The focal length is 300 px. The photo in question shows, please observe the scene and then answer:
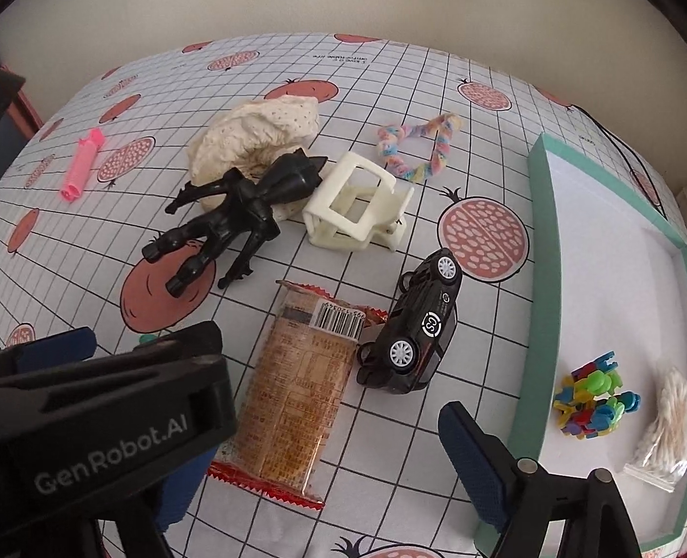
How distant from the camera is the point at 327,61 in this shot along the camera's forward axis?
0.955ft

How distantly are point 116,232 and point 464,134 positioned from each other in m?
0.29

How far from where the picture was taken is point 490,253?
168mm

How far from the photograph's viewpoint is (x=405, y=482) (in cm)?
11.3

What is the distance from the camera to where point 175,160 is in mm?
213

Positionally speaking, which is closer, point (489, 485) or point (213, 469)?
point (489, 485)

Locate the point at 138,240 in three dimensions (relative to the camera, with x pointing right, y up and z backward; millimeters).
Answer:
(-143, 32, -175)

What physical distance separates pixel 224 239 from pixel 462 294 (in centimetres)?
12.9

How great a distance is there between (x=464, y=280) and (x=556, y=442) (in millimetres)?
108

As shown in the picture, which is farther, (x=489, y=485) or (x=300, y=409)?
(x=300, y=409)

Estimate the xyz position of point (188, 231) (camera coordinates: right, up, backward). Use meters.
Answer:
(-0.078, 0.027, -0.138)

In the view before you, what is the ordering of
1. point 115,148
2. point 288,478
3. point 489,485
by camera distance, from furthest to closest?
point 115,148
point 288,478
point 489,485

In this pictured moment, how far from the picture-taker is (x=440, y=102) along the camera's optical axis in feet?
0.81

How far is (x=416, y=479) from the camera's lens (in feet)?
0.37

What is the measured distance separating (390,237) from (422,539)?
15.6 cm

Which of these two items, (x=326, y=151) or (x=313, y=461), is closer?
(x=313, y=461)

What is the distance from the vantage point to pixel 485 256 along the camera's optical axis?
6.58 inches

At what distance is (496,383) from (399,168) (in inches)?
5.58

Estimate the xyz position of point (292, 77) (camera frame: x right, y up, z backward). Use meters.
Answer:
(-0.052, 0.223, -0.271)

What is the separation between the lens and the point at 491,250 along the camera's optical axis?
0.555ft

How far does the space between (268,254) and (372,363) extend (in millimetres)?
89

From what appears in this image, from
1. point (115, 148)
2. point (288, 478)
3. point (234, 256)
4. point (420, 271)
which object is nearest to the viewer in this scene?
point (288, 478)

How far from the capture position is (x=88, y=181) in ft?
0.71
